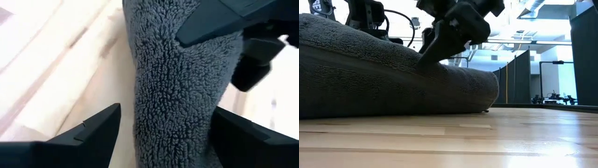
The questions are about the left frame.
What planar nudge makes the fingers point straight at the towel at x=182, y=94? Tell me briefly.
Roughly 0.6 cm to the right and 2.4 cm up.

